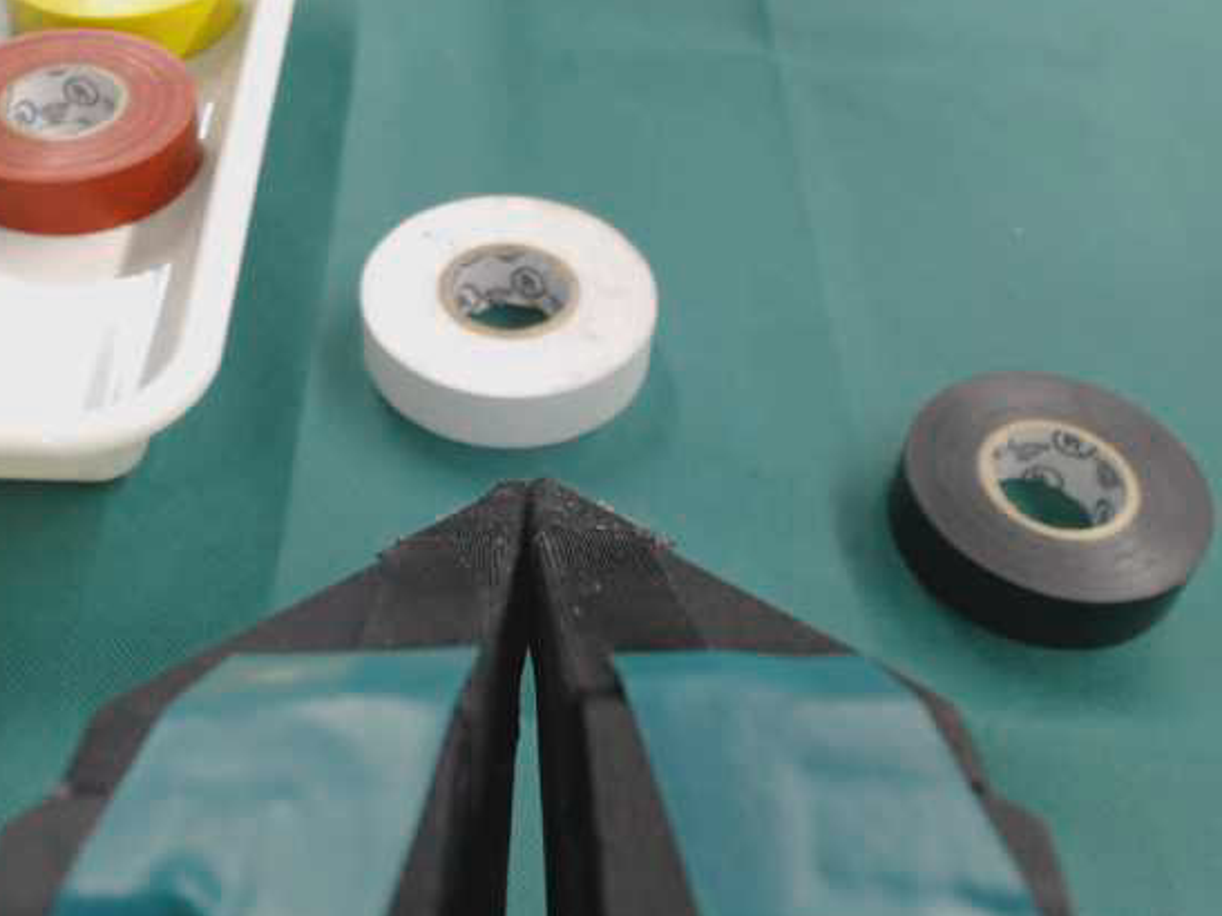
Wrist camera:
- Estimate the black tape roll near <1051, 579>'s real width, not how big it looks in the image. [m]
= 0.061
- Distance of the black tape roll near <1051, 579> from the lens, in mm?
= 281
